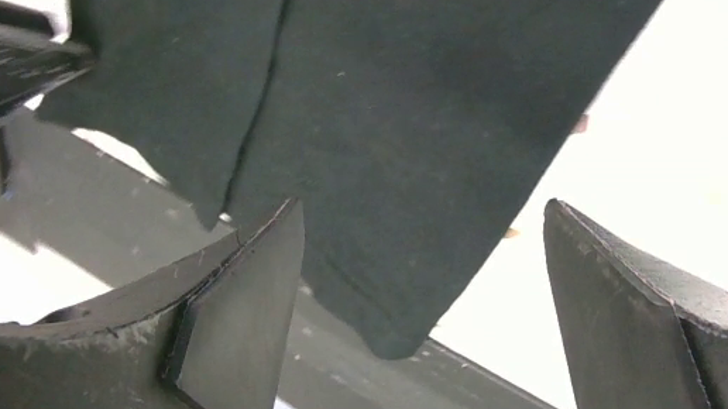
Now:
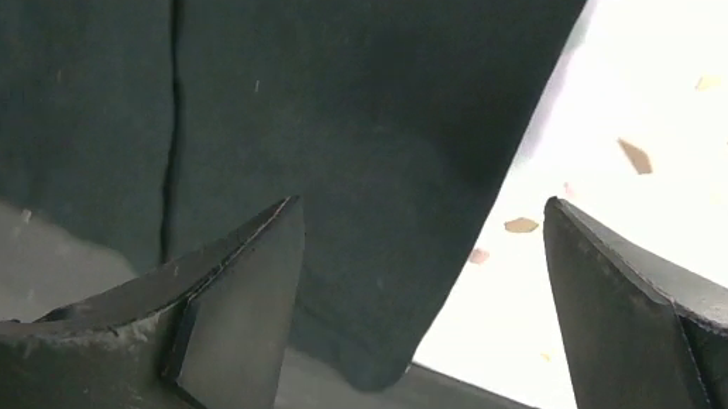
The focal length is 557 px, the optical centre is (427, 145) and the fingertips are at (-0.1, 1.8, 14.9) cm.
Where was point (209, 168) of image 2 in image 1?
[283, 137]
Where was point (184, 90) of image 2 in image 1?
[278, 67]
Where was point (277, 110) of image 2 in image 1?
[352, 97]
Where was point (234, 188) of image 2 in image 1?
[302, 158]
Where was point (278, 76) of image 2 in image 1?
[360, 69]
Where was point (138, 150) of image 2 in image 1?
[226, 112]
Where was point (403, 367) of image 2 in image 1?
[421, 340]
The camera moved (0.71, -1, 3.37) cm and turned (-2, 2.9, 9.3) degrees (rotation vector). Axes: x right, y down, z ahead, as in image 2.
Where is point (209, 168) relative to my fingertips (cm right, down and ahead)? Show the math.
Same point in image 1: (283, 137)
Lens distortion: small
Corrected for the turn = (283, 137) rotated by (2, -2.9, -9.3) degrees = (252, 143)
Disparity in x = 252 − 209 = 43 px
Pixels from centre = 252 − 427 = -175 px
Depth = (focal length × move right − pixels from centre × move ahead) / disparity = (557 × 0.71 − (-175) × 3.37) / 43 = (395.47 − (-589.75)) / 43 = 985.22 / 43 = 22.9 cm
Right of the camera = (x − centre x) × depth / focal length = (209 − 427) × 22.9 / 557 = -9.0 cm
Down from the camera = (y − centre y) × depth / focal length = (168 − 145) × 22.9 / 557 = 0.9 cm
Offset = (right, down, depth) − fingertips = (-9.0, 0.9, 22.9) − (-0.1, 1.8, 14.9) = (-8.9, -0.9, 8.0) cm
If I closed now, would that point be between the fingertips? no
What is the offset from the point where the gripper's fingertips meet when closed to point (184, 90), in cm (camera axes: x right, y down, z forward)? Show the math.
Same point in image 1: (278, 67)
Lens distortion: small
Corrected for the turn = (278, 67) rotated by (2, -2.9, -9.3) degrees = (234, 74)
Disparity in x = 234 − 184 = 50 px
Pixels from centre = 234 − 427 = -193 px
Depth = (focal length × move right − pixels from centre × move ahead) / disparity = (557 × 0.71 − (-193) × 3.37) / 50 = (395.47 − (-650.41)) / 50 = 1045.88 / 50 = 20.9 cm
Right of the camera = (x − centre x) × depth / focal length = (184 − 427) × 20.9 / 557 = -9.1 cm
Down from the camera = (y − centre y) × depth / focal length = (90 − 145) × 20.9 / 557 = -2.1 cm
Offset = (right, down, depth) − fingertips = (-9.1, -2.1, 20.9) − (-0.1, 1.8, 14.9) = (-9.0, -3.9, 6.0) cm
If I closed now, would that point be between the fingertips? no
